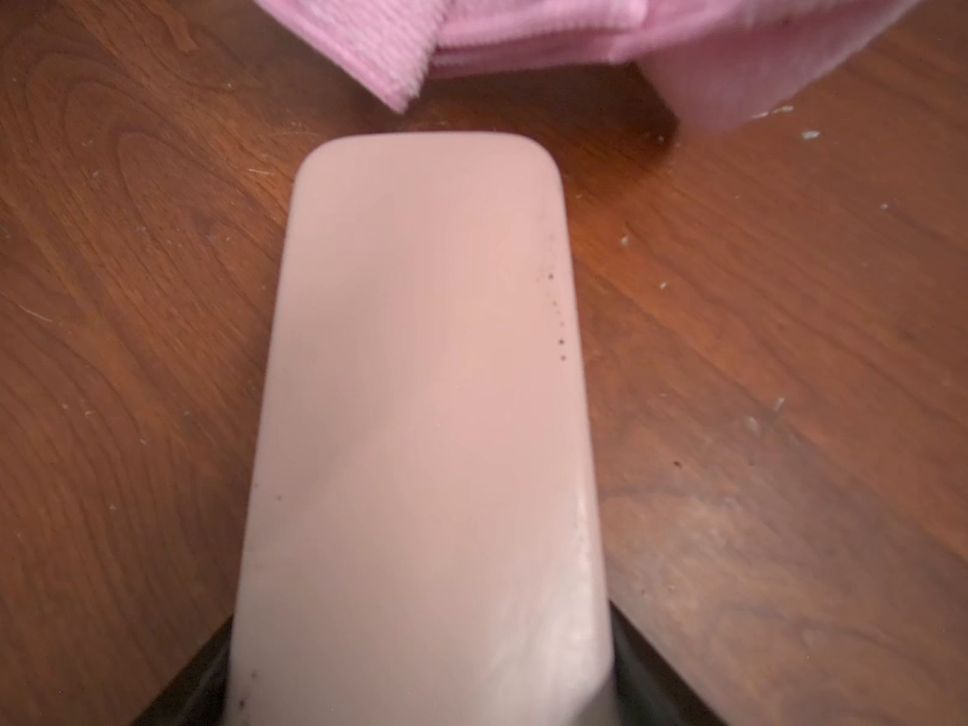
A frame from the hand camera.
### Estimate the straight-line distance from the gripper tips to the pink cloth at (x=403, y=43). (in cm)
12.9

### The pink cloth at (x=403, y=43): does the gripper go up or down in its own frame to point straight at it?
up

